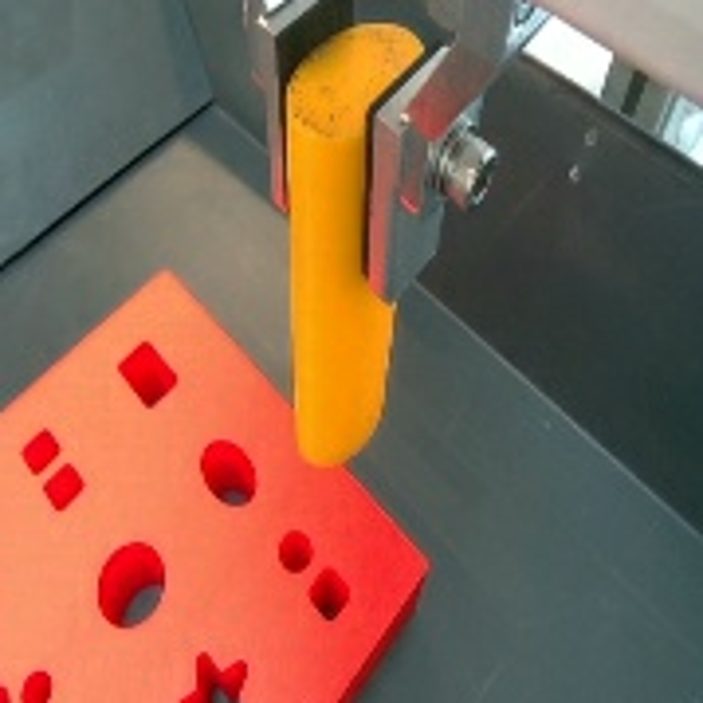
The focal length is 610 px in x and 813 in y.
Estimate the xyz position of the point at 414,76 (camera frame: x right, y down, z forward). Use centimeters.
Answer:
(1.2, -3.9, 11.6)

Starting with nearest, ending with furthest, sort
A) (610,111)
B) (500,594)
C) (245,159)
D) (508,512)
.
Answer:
(610,111) < (500,594) < (508,512) < (245,159)

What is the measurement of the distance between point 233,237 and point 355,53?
0.379 metres

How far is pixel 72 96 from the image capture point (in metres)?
0.496

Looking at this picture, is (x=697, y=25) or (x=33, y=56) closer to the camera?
(x=697, y=25)

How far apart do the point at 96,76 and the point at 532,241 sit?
370 mm

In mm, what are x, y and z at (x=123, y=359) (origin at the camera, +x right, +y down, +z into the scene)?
(-144, 4, 381)

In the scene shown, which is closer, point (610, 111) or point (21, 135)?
point (610, 111)

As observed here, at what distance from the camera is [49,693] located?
0.303 meters

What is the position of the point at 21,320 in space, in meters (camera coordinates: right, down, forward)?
(-0.249, -0.018, 0.448)

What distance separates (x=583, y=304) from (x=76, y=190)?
15.64 inches

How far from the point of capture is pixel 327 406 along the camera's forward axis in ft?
0.576

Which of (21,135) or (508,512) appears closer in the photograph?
(508,512)

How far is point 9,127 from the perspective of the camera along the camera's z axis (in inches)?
18.38

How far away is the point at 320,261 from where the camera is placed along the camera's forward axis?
0.457 ft

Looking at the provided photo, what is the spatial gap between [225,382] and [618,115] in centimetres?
25.4

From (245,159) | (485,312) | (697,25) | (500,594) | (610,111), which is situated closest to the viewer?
(697,25)

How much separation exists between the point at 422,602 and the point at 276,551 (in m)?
0.100

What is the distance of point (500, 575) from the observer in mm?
386

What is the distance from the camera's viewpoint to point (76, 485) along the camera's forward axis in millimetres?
357

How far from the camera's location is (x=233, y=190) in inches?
20.48

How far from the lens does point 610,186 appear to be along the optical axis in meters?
0.360
